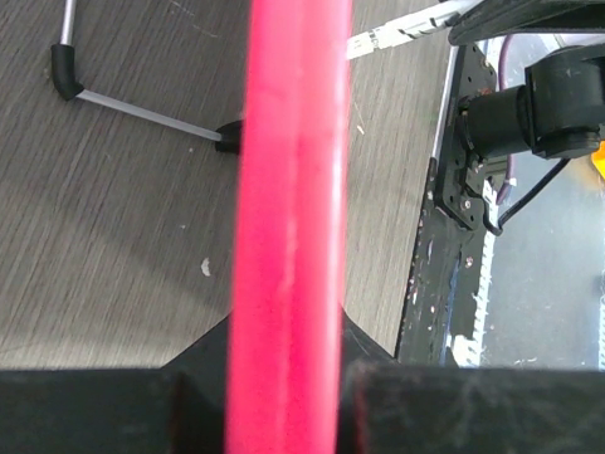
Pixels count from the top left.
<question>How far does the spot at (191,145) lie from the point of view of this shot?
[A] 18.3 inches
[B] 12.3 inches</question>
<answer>[B] 12.3 inches</answer>
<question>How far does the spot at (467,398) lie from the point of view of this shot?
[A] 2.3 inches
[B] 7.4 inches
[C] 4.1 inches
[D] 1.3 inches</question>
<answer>[D] 1.3 inches</answer>
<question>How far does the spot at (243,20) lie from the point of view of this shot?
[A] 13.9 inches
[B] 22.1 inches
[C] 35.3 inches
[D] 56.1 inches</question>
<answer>[A] 13.9 inches</answer>
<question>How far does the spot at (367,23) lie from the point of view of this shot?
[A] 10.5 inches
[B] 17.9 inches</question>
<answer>[B] 17.9 inches</answer>
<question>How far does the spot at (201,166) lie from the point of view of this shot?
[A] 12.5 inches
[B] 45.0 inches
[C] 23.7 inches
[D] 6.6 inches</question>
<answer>[A] 12.5 inches</answer>
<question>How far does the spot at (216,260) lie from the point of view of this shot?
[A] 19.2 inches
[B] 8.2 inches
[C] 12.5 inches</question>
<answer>[C] 12.5 inches</answer>
